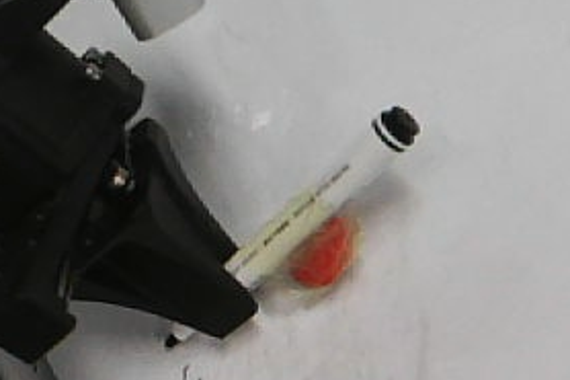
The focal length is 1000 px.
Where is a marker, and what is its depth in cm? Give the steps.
Position in the image: (396, 130)
Endpoints: (237, 281), (411, 115)
Size in the image = √((411 − 237)² + (281 − 115)²) = 240 px
True size ≈ 9.0 cm
Distance from the camera = focal length × true size ÷ size in the image = 1000 × 9.0 ÷ 240 = 37.5 cm
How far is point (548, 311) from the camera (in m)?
0.34
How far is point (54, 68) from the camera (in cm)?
32.1
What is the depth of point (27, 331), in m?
0.31
